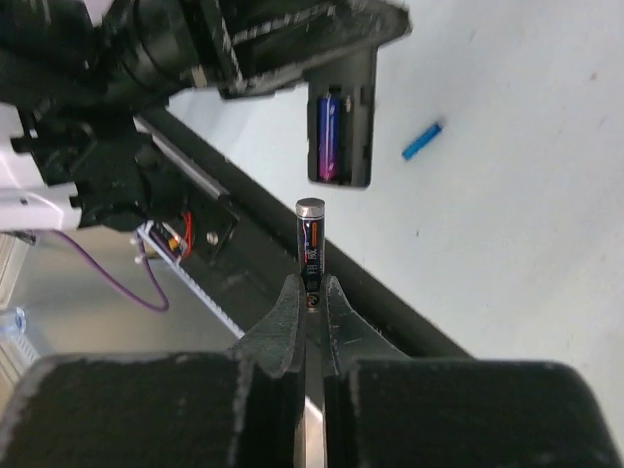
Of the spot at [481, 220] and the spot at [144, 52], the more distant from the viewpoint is the spot at [481, 220].
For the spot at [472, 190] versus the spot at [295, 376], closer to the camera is the spot at [295, 376].
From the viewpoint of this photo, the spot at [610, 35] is 11.9 inches away.
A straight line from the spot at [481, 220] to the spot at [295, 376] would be 13.2 inches long.
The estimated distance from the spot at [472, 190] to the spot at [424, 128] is 2.9 inches.
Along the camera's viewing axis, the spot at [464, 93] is 14.0 inches out.
